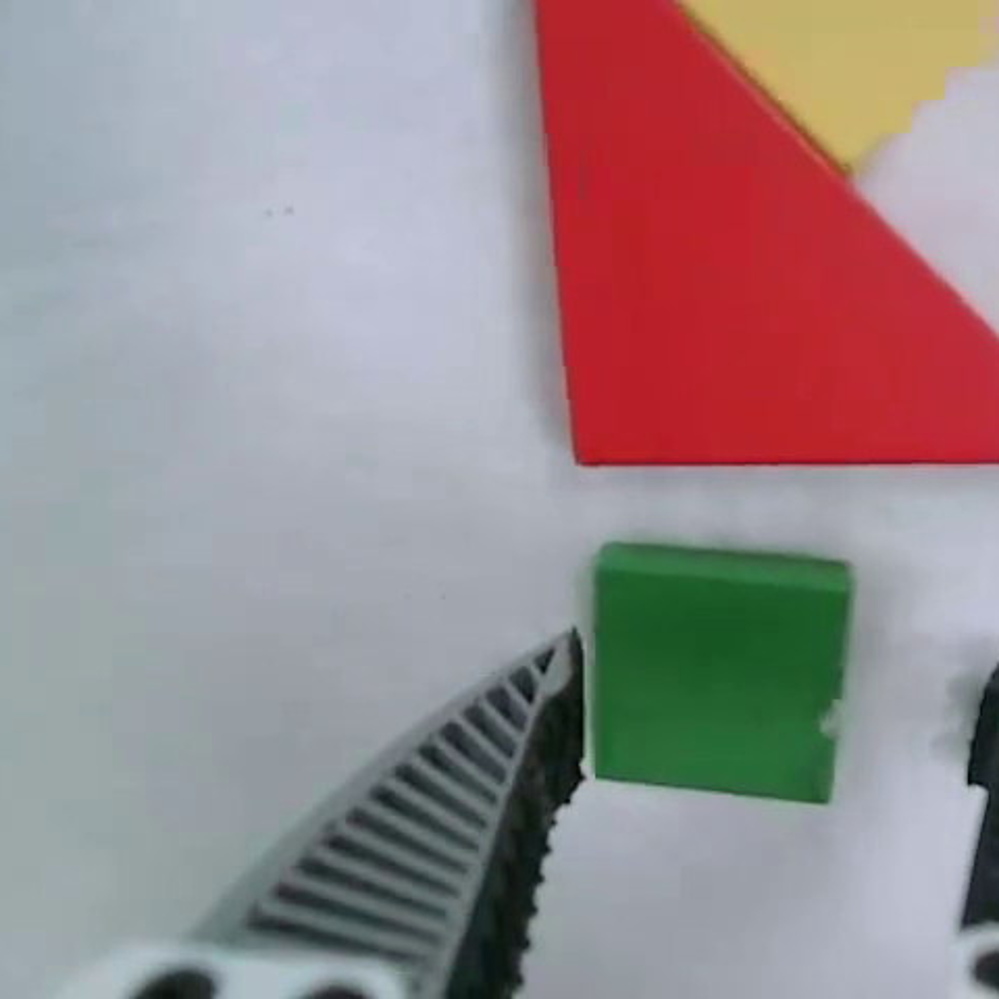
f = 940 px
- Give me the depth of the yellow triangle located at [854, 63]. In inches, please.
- 4.0 inches.
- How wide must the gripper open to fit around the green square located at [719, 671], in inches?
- My estimate is 1.4 inches.
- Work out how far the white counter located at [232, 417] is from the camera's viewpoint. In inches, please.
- It's 5.3 inches away.
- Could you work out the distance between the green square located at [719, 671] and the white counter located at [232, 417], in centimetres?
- Best guess: 7.7 centimetres.
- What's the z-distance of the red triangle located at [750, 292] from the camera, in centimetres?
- It's 11.2 centimetres away.
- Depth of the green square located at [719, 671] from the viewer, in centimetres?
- The depth is 13.0 centimetres.
